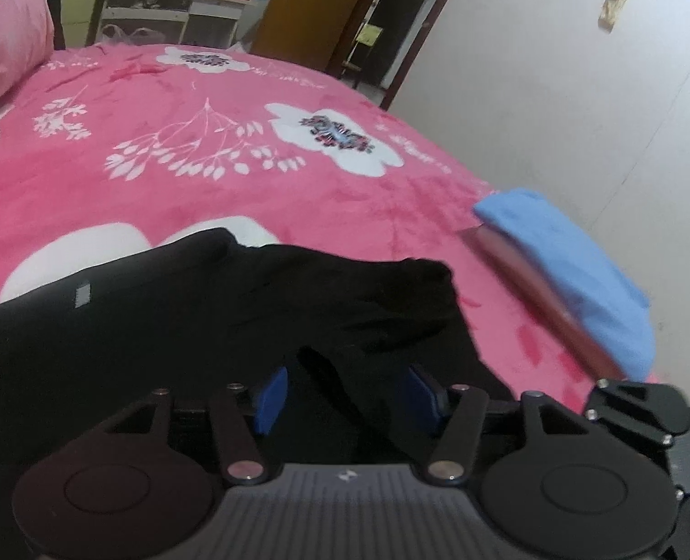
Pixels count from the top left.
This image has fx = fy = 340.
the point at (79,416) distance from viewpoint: 0.105 meters.
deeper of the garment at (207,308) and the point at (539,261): The point at (539,261).
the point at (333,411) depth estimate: 0.160 meters.
